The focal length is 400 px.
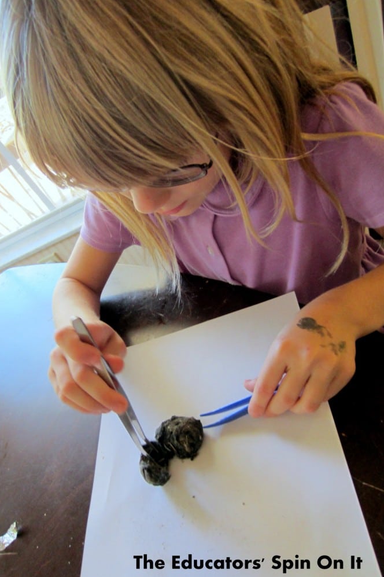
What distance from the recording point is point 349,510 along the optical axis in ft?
1.21

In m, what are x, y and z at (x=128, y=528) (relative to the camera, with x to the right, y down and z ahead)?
(-0.07, 0.25, 0.42)

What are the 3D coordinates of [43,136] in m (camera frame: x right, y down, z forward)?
(-0.14, -0.14, 0.38)

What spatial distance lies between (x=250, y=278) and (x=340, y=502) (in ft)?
1.21

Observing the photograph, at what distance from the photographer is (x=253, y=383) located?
18.2 inches

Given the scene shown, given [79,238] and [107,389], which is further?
[79,238]

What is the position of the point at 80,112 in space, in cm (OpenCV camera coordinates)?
(-10, -15, 34)

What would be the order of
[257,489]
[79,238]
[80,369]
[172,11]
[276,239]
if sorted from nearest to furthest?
[172,11] < [257,489] < [80,369] < [276,239] < [79,238]

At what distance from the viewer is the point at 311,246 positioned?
1.95 ft

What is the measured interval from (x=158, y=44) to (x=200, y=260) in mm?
414

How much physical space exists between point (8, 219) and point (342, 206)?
1.12 m

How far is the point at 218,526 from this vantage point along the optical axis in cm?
40

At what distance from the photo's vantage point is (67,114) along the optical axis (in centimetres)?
35

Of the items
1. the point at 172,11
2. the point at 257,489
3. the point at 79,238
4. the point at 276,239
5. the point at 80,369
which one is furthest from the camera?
the point at 79,238

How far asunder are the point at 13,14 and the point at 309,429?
47 centimetres

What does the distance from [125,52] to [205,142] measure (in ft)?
0.33

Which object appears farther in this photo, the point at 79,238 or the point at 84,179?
the point at 79,238

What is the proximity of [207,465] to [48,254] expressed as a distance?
3.21 feet

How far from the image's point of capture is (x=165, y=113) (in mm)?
348

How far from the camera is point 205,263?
2.32ft

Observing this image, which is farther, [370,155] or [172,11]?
[370,155]

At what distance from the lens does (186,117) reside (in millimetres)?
353

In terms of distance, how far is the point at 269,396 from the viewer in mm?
439
